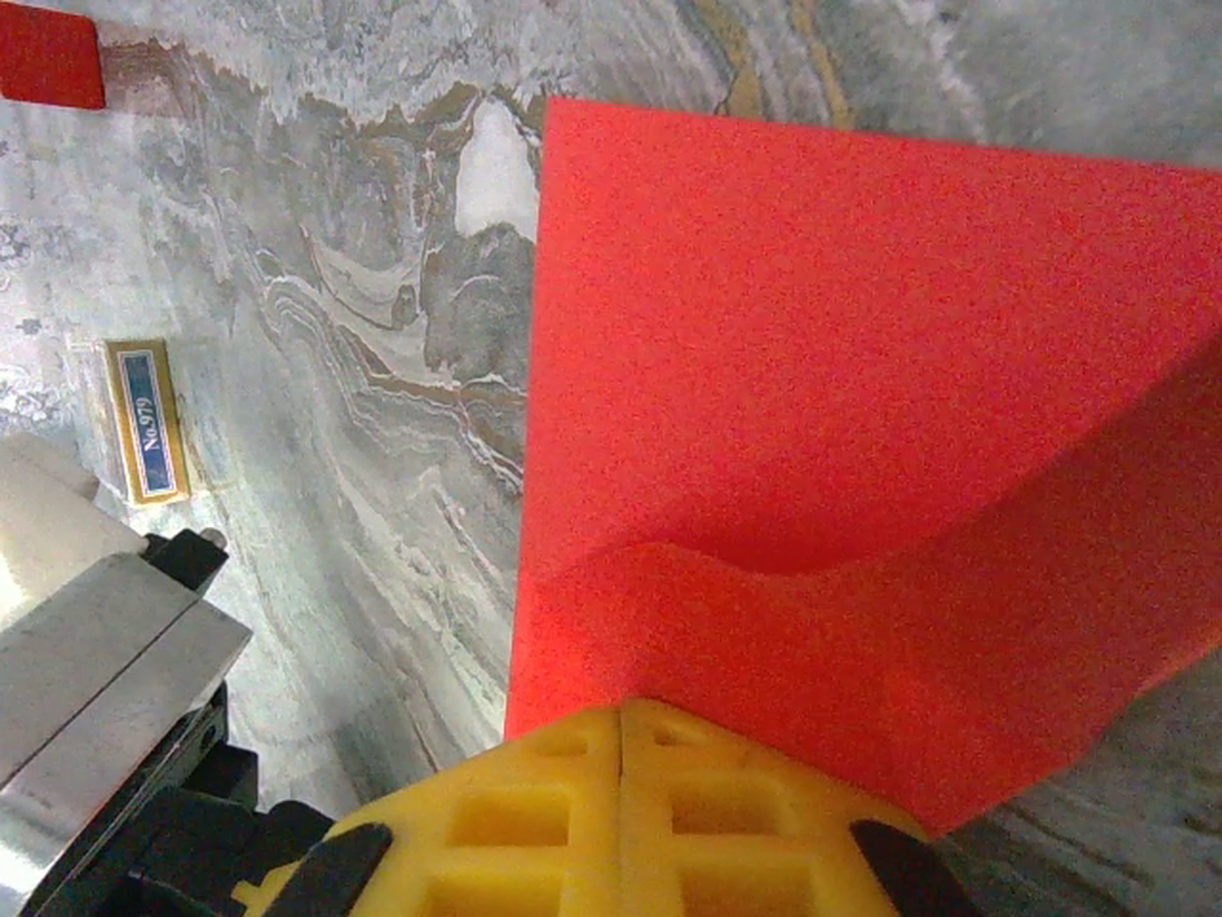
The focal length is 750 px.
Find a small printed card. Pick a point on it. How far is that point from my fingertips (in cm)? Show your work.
Where the fingertips would meet: at (622, 741), depth ≈ 9.3 cm
Small printed card: at (146, 421), depth ≈ 26.4 cm
Ahead = object depth - fingertip depth = 26.4 - 9.3 = 17.1 cm
Right of the fingertips ≈ -16.8 cm
Down from the fingertips ≈ -4.9 cm
Total distance = √(ahead² + right² + down²) = √(17.1² + (-16.8)² + (-4.9)²) = 24.5 cm
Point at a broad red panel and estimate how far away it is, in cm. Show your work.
Pixel: (800, 363)
Edge pixels: (844, 778), (908, 139)
Apparent size = √((908 - 844)² + (778 - 139)²) = 642 px
Physical size ≈ 5.7 cm
Depth = focal length · physical size / apparent size = 750 · 5.7 / 642 = 6.7 cm
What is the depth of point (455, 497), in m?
0.123
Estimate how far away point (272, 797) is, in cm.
26.4
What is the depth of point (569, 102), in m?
0.085
